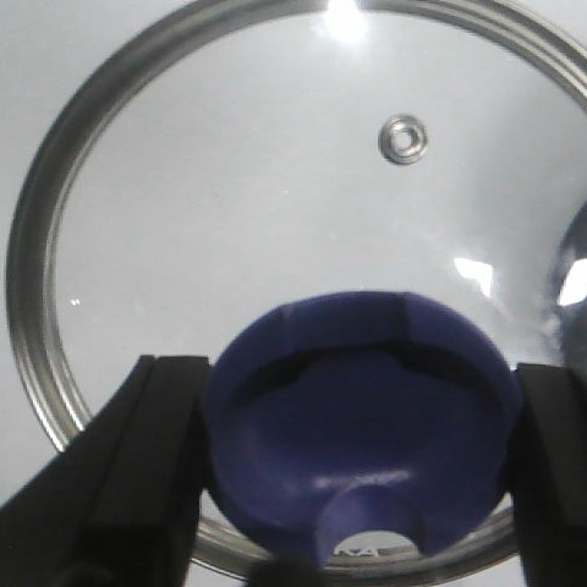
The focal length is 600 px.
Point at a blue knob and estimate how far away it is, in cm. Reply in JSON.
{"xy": [362, 410], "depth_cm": 9.9}
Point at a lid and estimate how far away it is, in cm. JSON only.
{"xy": [340, 146], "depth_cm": 29.6}
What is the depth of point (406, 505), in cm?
9.9
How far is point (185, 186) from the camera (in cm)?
29.3
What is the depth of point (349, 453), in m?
0.100
